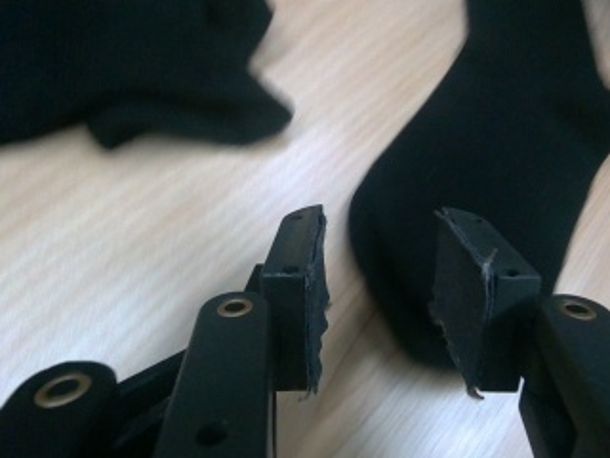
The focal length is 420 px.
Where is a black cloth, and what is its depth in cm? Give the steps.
Position in the image: (498, 151)
Edges: (407, 127), (573, 226)
Size in pixels = √((573 − 407)² + (226 − 127)²) = 193 px
Actual size ≈ 7.8 cm
Depth = focal length × actual size / size in pixels = 420 × 7.8 / 193 = 17.0 cm
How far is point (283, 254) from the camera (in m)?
0.081
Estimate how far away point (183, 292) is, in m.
0.129
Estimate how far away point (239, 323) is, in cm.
6.8
